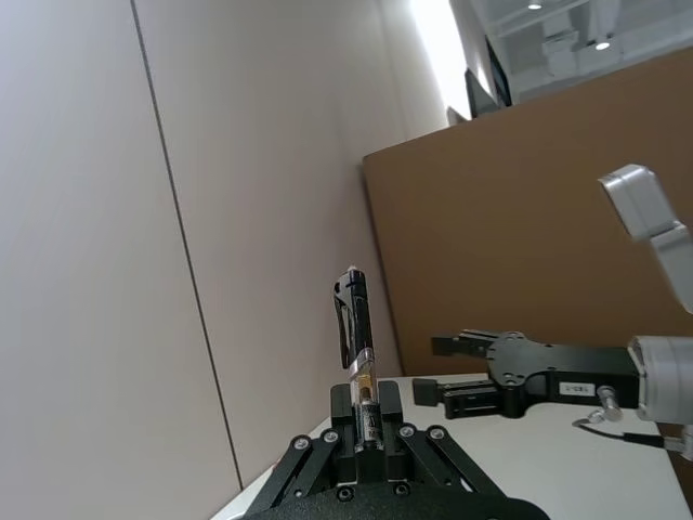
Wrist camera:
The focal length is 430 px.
1. Estimate depth: the bright ceiling strip located at (437, 34).
A: 42 in
B: 146 in
C: 78 in
D: 272 in
C
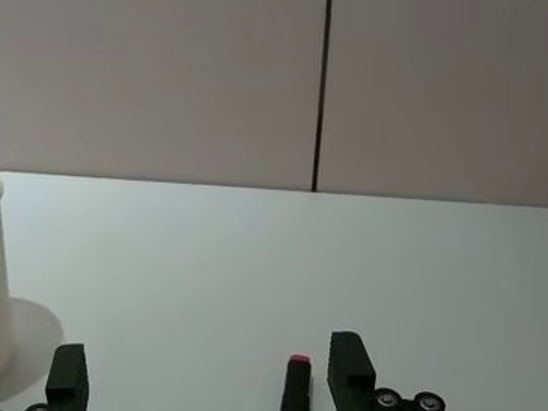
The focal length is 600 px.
2. Estimate depth: the point at (339, 100).
A: 19 in
B: 41 in
A
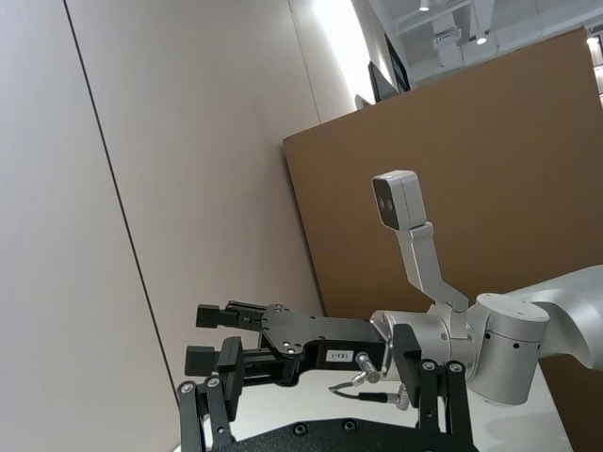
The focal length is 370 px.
3. Estimate depth: the brown board located at (490, 188).
A: 108 in
B: 60 in
C: 33 in
C
